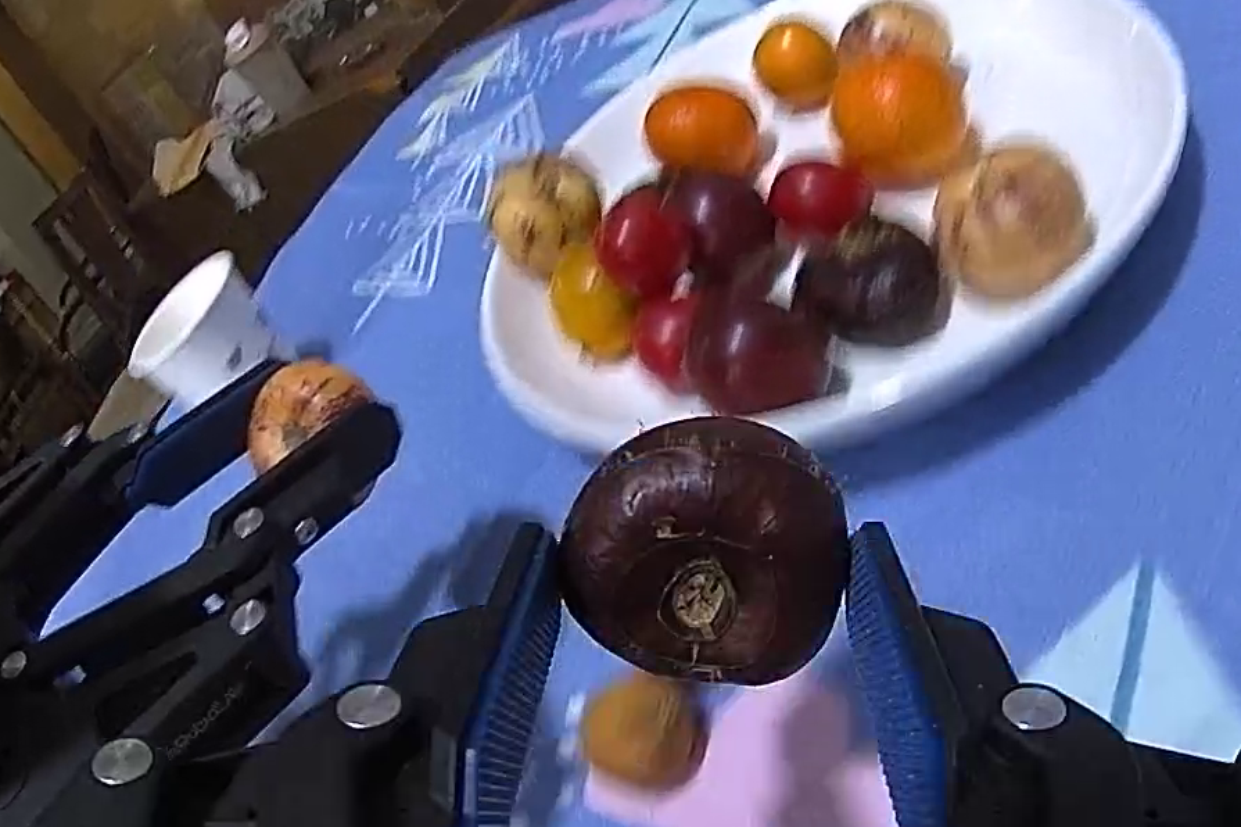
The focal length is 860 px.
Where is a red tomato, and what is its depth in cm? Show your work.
Location: (811, 194)
Opposite edges: (769, 195), (871, 201)
Apparent size = √((871 − 769)² + (201 − 195)²) = 102 px
Physical size ≈ 3.3 cm
Depth = focal length × physical size / apparent size = 860 × 3.3 / 102 = 27.8 cm
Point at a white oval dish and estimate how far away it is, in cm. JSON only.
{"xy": [1065, 57], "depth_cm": 28.2}
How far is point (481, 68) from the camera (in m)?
0.635
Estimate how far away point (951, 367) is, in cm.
18.6
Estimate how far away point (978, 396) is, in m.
0.225
